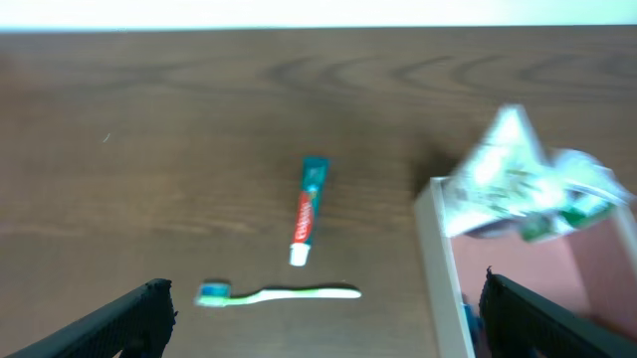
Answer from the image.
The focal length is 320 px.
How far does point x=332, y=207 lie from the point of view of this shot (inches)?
Around 16.8 inches.

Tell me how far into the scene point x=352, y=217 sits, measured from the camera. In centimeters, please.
Around 42.2 centimeters.

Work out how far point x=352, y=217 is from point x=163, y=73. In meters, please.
Around 0.376 meters.

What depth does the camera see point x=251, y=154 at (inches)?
Around 18.0 inches.

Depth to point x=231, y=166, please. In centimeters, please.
Around 45.0 centimeters.

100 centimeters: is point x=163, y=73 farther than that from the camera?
Nope.

